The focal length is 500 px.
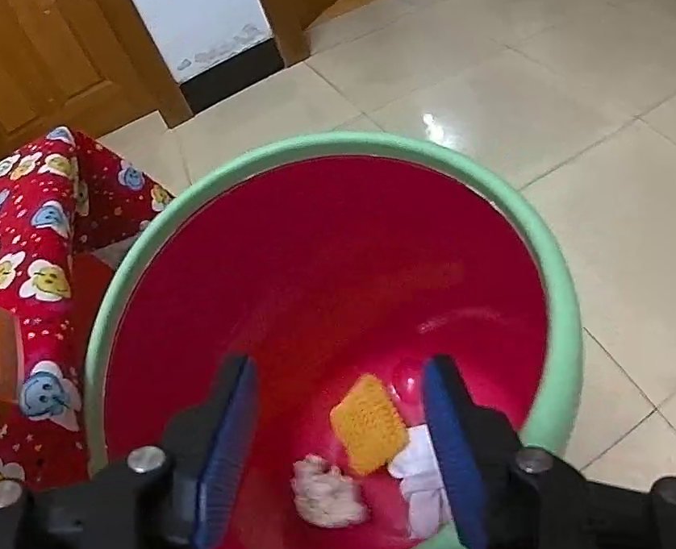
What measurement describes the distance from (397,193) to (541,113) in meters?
0.98

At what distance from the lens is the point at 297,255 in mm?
325

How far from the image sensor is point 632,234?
30.97 inches

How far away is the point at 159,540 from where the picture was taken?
2.63 inches

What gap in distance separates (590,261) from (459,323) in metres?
0.56

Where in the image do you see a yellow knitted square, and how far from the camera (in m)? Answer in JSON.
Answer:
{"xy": [369, 423], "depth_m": 0.383}

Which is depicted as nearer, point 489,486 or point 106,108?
point 489,486

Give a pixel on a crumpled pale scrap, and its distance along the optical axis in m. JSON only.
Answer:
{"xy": [326, 493], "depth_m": 0.339}

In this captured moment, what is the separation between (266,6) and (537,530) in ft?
5.36

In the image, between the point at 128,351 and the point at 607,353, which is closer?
the point at 128,351

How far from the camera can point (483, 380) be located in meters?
0.37

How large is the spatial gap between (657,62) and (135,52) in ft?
5.09

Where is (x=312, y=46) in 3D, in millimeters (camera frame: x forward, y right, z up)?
(1633, -91, 813)

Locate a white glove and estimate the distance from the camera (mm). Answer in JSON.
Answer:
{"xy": [419, 476], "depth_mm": 345}

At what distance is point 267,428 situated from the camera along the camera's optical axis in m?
0.38

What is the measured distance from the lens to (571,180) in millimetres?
914

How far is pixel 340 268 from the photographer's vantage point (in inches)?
13.27

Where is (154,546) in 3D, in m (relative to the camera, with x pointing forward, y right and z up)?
(0.066, -0.029, -0.044)

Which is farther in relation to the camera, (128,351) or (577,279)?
(577,279)

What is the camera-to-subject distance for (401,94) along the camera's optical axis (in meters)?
1.28
